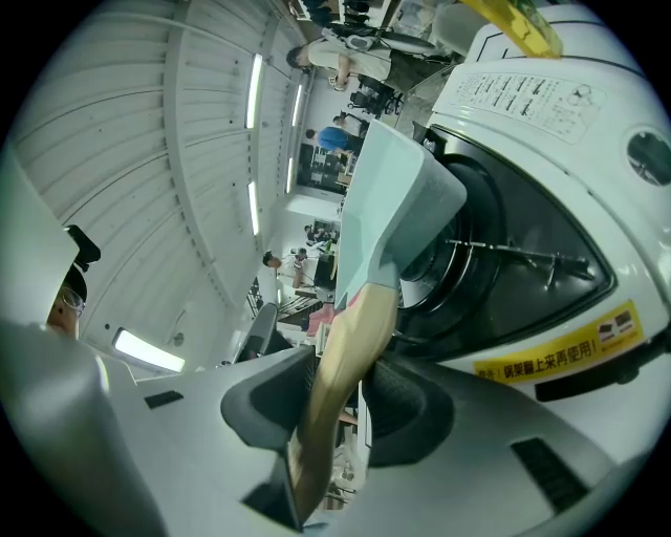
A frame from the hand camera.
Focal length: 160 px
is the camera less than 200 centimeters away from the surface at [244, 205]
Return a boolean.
false
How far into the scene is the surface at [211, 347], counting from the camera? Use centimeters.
Close to 285.5 centimeters.
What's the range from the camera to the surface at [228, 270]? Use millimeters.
Somewhere near 3339 millimeters.
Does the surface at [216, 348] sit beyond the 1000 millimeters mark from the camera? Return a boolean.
true
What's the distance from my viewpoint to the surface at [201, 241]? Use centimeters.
The depth is 205.6 centimeters.
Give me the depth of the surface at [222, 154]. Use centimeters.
I'd estimate 206.7 centimeters.
